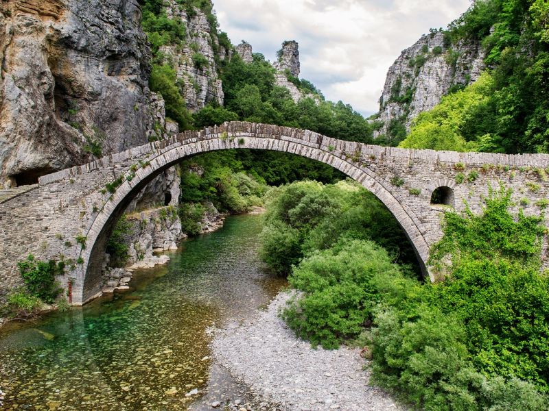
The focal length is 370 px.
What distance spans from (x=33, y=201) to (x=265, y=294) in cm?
856

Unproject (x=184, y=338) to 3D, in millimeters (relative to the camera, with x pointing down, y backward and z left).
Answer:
(3765, -10562, 2526)

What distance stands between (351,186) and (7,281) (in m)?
19.0

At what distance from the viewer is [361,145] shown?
11.8 metres

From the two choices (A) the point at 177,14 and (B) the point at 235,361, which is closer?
(B) the point at 235,361

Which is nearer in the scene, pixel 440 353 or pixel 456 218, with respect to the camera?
pixel 440 353

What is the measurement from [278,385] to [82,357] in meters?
5.23

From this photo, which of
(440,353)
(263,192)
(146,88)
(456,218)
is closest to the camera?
(440,353)

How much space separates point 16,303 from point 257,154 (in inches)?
1643

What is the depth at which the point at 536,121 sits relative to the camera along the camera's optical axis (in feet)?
50.9

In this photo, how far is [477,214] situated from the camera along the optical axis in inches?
426

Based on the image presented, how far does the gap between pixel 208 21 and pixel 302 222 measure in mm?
49308

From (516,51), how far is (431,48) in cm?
4235

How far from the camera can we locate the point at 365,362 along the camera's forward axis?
8.66 metres

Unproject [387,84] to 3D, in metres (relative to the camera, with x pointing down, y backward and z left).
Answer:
(-23.95, -74.06, -22.33)

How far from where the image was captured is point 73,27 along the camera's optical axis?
1561cm

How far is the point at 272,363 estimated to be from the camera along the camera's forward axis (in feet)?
29.1

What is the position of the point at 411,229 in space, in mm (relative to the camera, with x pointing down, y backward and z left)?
(728, -11195, -4093)

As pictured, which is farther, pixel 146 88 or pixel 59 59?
pixel 146 88

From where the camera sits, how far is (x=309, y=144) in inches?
476

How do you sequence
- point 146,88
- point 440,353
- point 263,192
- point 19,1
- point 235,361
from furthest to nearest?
1. point 263,192
2. point 146,88
3. point 19,1
4. point 235,361
5. point 440,353

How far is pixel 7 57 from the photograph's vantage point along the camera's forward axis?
12883mm

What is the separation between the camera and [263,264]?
18688mm
